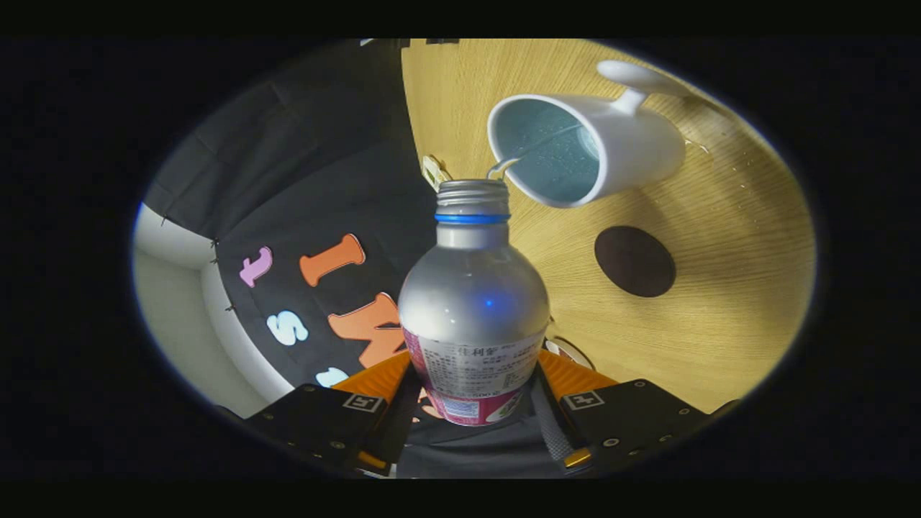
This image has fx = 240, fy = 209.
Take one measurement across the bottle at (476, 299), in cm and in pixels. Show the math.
Physical size ≈ 5.8 cm
Opposite edges: (400, 324), (541, 279)
Size in the image = √((541 − 400)² + (324 − 279)²) = 148 px
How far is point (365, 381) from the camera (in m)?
0.093
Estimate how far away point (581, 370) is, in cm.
9.6
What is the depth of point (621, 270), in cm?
15.5
